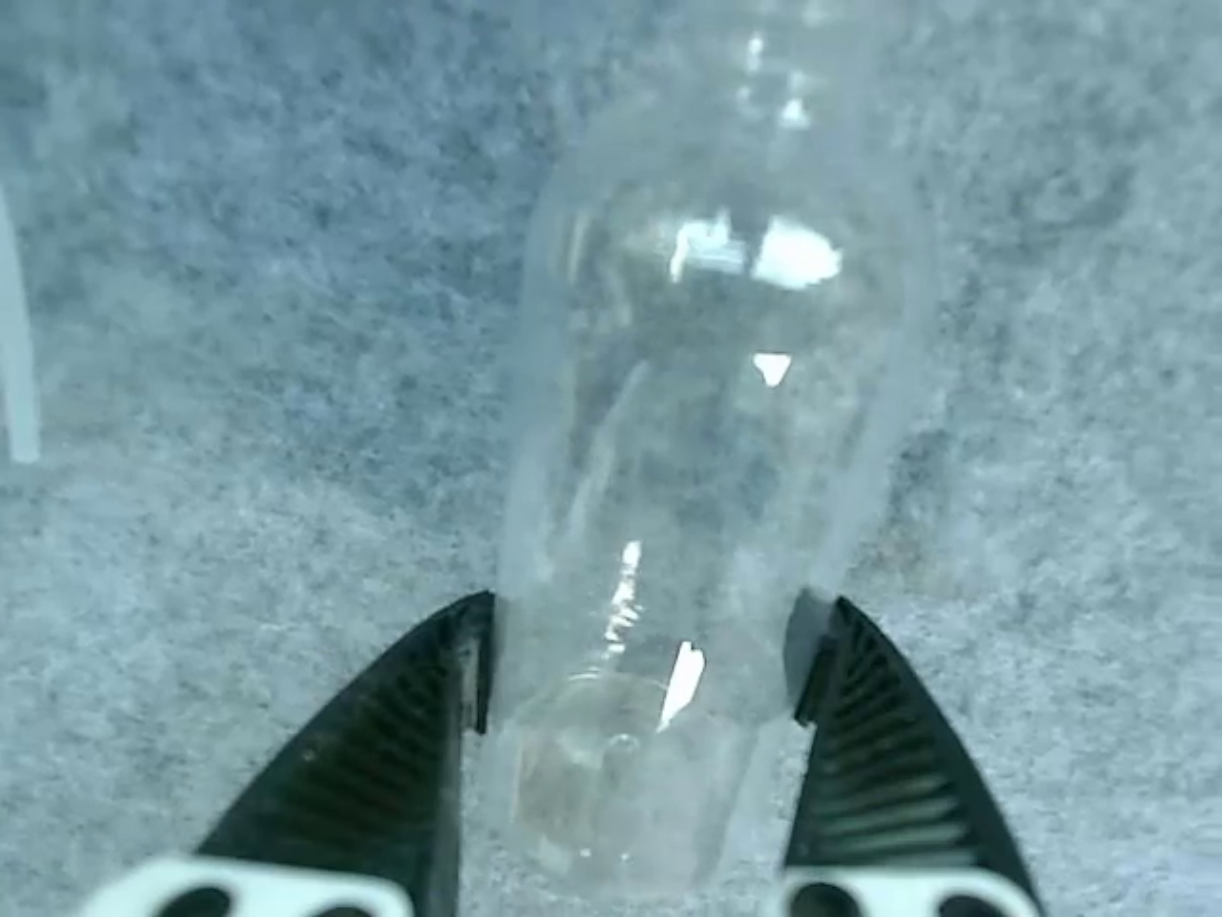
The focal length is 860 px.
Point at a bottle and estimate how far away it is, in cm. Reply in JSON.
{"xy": [728, 300], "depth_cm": 11.2}
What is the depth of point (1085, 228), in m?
0.12
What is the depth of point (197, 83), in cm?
10.9
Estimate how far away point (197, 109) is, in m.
0.11
